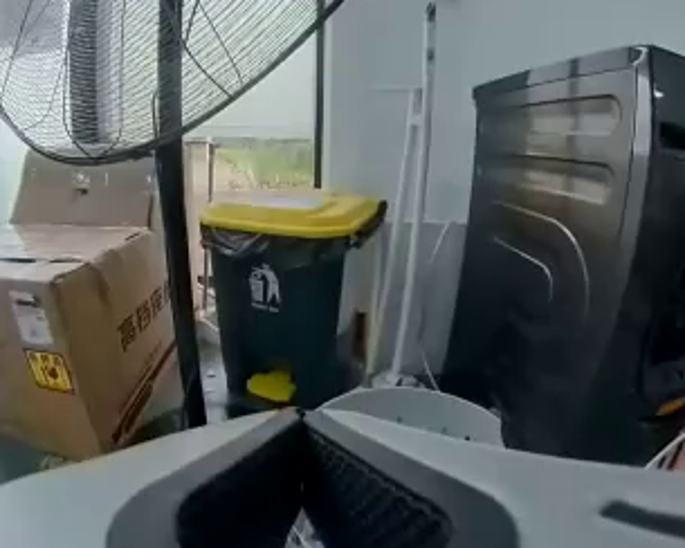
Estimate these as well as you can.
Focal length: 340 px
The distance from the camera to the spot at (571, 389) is 47 centimeters.
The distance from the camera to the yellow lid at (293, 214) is 67 centimeters.
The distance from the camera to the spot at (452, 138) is 100 centimeters.
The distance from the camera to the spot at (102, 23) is 92 centimeters.
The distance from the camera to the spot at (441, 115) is 98 centimeters.
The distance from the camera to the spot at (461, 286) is 86 centimeters.
